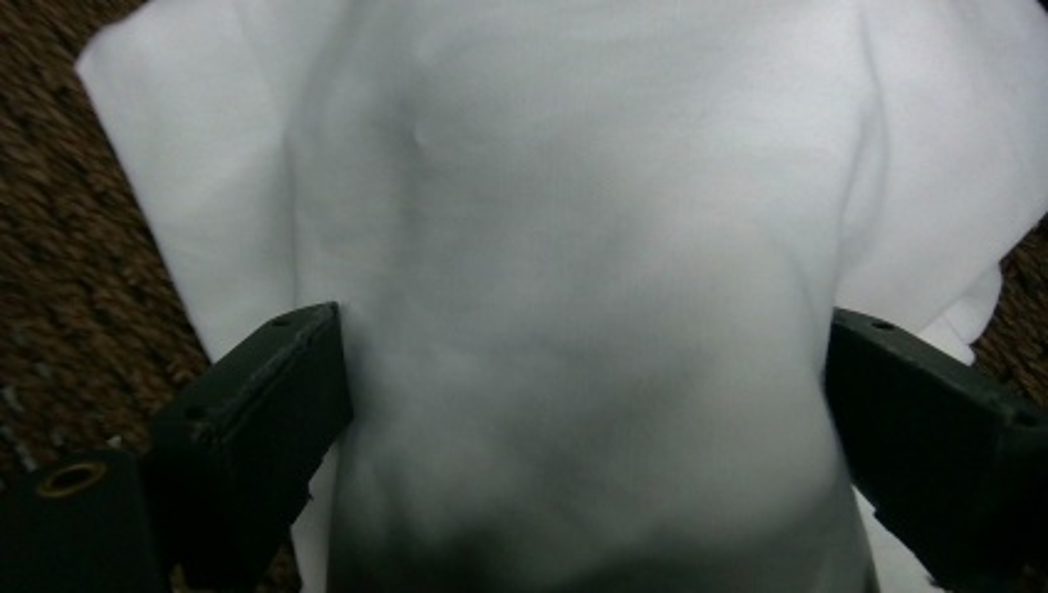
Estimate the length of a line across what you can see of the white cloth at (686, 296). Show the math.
Actual size ~ 19.9 cm
Endpoints: (181, 296), (994, 296)
Apparent size = 994 - 181 = 813 px
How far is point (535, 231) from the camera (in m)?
0.08
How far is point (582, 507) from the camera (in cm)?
7.9
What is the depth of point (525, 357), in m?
0.08
